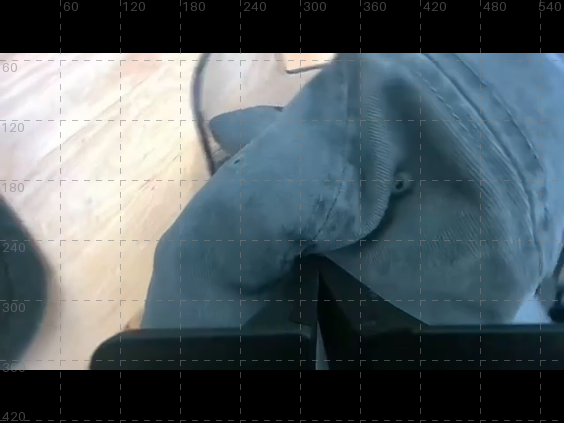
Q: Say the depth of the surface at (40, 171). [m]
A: ~0.154 m
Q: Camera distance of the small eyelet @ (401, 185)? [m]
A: ~0.105 m
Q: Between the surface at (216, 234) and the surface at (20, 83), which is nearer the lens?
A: The surface at (216, 234)
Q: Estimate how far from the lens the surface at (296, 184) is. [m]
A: ~0.095 m
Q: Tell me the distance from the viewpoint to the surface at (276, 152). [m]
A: ~0.099 m
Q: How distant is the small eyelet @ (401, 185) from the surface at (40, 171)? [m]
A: ~0.183 m
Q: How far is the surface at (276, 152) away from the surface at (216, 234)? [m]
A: ~0.035 m
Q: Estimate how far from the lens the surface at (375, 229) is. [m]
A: ~0.105 m
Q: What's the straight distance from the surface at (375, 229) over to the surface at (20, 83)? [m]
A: ~0.199 m
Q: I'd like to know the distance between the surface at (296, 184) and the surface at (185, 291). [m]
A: ~0.055 m
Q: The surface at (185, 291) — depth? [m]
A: ~0.101 m
